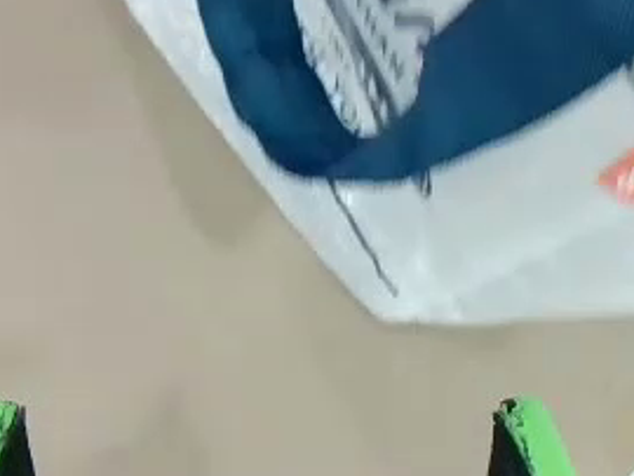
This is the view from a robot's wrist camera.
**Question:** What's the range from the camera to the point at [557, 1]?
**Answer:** approx. 7.1 in

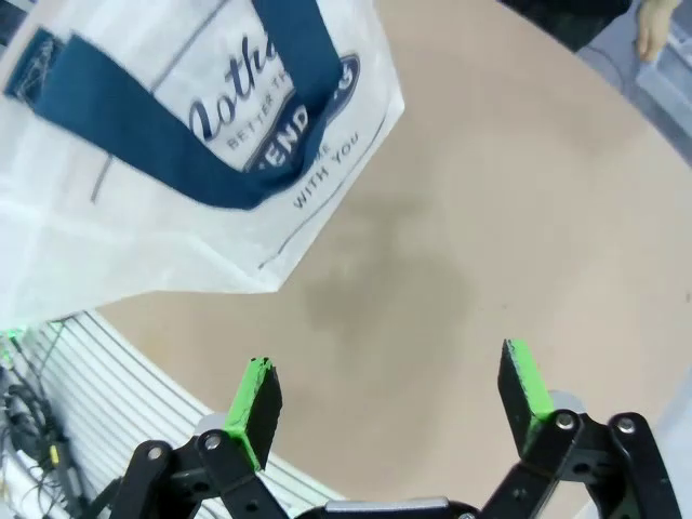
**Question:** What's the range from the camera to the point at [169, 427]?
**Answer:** approx. 16.9 in

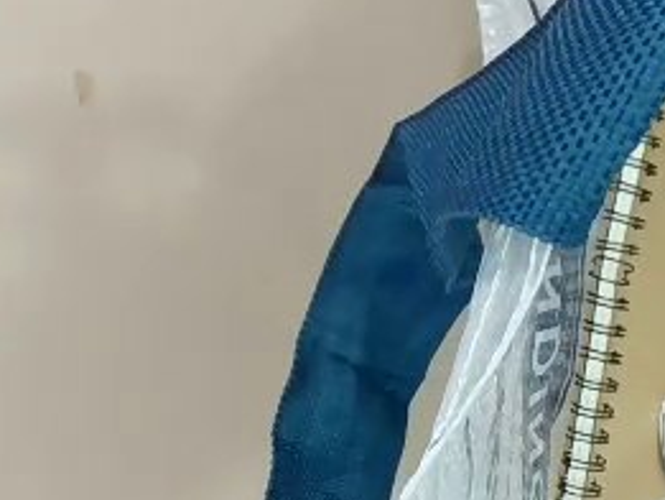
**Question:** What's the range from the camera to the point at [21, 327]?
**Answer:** approx. 14.1 in

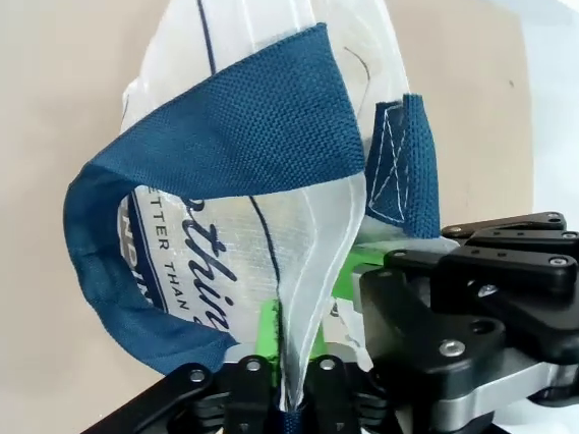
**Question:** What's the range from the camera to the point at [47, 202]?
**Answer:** approx. 11.6 in

